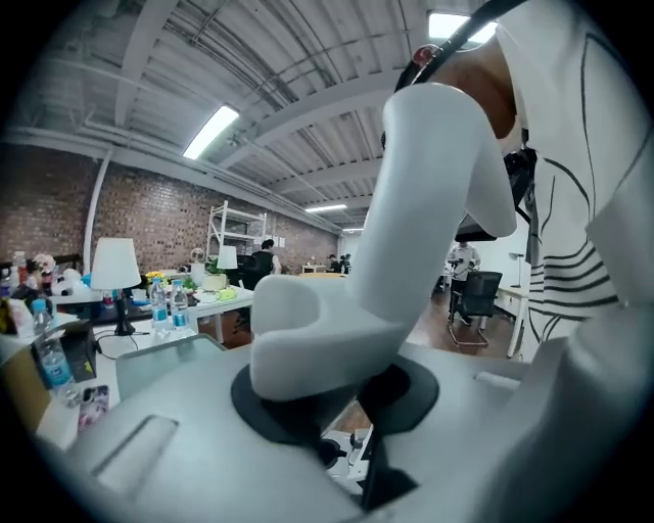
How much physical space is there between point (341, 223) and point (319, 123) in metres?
3.354

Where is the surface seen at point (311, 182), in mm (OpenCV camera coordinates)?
(-402, -1667, 3191)

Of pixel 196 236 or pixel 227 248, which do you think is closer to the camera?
pixel 227 248

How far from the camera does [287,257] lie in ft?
15.294

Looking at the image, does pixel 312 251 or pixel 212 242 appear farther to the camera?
pixel 312 251

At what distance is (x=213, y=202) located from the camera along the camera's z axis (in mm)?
2561

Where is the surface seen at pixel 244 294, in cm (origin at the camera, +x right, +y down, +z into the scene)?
(-66.6, 29.1, 111.0)

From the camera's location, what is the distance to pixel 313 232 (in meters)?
5.714

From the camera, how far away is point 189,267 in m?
2.045

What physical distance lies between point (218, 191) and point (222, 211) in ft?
2.068

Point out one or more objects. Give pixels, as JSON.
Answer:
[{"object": "thick curved top handle", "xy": [409, 236]}]

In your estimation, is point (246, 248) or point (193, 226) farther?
point (246, 248)

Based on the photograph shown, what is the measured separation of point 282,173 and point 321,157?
1.050 m

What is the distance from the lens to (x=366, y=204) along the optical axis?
13.696 ft

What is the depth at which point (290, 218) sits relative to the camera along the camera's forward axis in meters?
4.720

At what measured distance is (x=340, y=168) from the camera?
2884mm

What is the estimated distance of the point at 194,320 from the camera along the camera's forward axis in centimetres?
70.3

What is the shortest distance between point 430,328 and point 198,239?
434.8 centimetres
